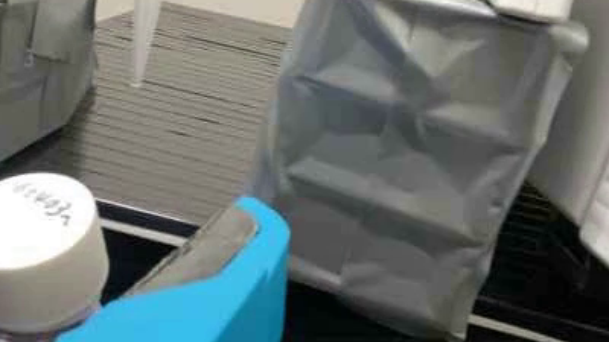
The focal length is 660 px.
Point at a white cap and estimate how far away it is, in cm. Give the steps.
Location: (28, 239)
Endpoints: (12, 179), (49, 329)
Apparent size = √((49 − 12)² + (329 − 179)²) = 154 px
Real size ≈ 4.4 cm
Depth = focal length × real size / apparent size = 660 × 4.4 / 154 = 18.9 cm
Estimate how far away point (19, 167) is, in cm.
30.2
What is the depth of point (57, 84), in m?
0.325
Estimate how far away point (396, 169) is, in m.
0.224
